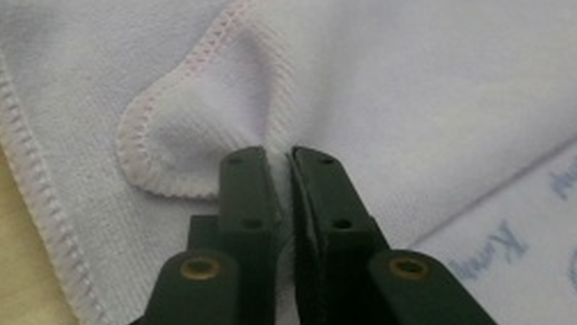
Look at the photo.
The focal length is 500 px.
Weighing the surface at (502, 310) against the surface at (568, 207) for camera distance, the nearer is the surface at (502, 310).
Measured from the camera, the surface at (122, 202) is 9 cm away.
Going straight from the surface at (271, 287) to the surface at (502, 310) covers 8 cm.
